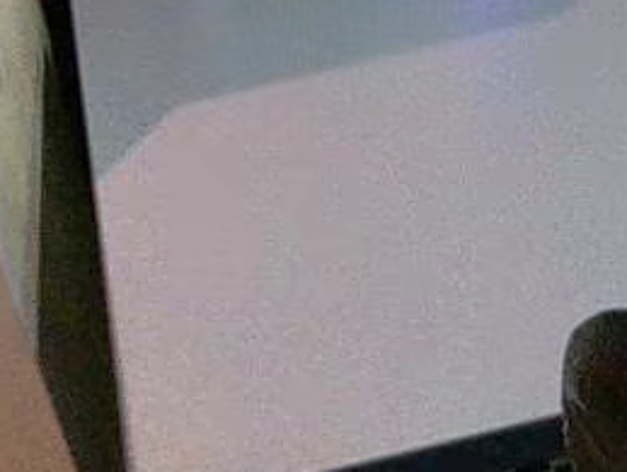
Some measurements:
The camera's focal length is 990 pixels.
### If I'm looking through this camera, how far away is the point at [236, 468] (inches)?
~11.6 in

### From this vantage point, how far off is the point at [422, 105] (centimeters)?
~50.2 cm

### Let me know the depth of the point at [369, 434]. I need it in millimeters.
~299 mm

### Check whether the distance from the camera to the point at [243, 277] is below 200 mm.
no

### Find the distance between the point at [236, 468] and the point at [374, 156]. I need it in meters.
~0.204 m

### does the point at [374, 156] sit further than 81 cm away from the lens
no

